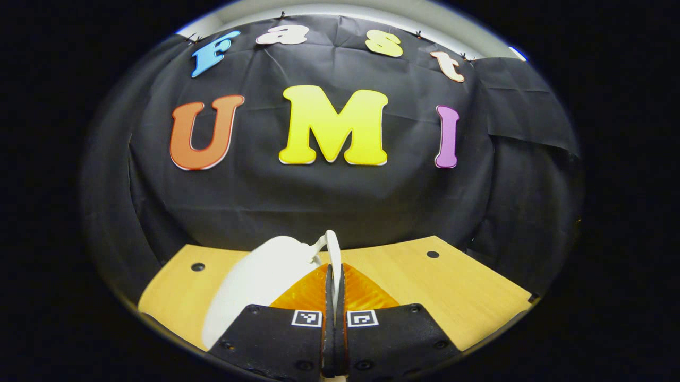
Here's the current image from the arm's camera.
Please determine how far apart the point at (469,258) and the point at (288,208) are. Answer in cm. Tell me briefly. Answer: About 68.5cm, straight-line.
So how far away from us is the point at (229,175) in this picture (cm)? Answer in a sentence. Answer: It's 44.7cm away.
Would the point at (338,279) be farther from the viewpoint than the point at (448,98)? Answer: no
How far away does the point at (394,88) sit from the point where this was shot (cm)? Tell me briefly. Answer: Roughly 47.8cm from the viewpoint.
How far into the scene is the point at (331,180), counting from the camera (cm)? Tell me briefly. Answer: Maybe 50.0cm.
